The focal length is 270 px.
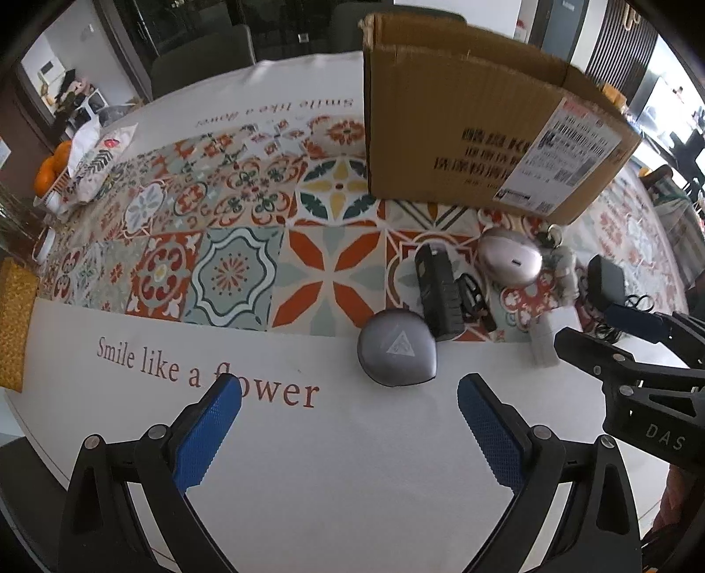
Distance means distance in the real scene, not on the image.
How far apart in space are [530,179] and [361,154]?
182 millimetres

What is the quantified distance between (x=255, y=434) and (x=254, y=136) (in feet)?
1.156

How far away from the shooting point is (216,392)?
0.092 meters

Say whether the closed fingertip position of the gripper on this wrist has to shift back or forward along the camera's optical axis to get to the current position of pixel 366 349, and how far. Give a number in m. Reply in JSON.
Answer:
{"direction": "forward", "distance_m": 0.046}

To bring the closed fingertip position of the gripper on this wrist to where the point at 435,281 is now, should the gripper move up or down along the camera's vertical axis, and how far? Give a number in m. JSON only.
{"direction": "up", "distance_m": 0.048}

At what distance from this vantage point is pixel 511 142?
0.150 metres

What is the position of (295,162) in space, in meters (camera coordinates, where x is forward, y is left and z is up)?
(0.276, 0.061, 0.156)

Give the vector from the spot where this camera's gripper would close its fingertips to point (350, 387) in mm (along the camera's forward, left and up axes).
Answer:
(63, -1, -30)

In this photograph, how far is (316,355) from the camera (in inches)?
8.00

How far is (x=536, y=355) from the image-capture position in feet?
0.601

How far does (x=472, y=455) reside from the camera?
168mm

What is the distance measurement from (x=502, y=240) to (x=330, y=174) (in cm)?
18.3

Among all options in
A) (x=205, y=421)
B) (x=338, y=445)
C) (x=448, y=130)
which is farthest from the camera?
(x=338, y=445)

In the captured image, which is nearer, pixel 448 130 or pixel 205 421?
pixel 205 421

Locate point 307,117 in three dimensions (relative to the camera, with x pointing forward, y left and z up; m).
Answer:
(0.311, 0.058, 0.253)

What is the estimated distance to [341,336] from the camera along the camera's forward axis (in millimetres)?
207

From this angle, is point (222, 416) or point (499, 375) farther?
point (499, 375)

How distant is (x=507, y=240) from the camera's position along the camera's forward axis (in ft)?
0.636

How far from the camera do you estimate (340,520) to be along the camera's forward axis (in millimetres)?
157

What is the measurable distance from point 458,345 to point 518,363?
5.8 cm

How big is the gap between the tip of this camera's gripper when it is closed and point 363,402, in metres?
0.072

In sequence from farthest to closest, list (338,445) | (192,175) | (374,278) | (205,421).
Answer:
1. (192,175)
2. (374,278)
3. (338,445)
4. (205,421)

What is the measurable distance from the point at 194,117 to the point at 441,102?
0.456 m

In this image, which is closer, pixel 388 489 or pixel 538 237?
pixel 388 489

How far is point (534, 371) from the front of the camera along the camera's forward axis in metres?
0.185

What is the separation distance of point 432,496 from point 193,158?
47.6 cm

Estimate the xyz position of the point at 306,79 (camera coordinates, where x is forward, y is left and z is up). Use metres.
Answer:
(0.361, 0.076, 0.391)
